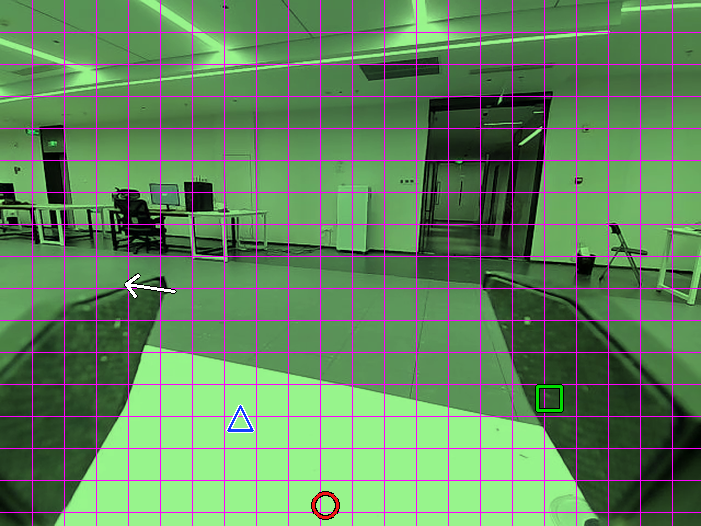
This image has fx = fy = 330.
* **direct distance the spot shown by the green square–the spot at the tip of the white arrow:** 4.2 in.
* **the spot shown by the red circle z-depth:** 12.2 in.
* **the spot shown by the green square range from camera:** 2.9 in.
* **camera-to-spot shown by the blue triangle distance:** 16.8 in.
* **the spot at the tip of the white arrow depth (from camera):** 3.5 in.
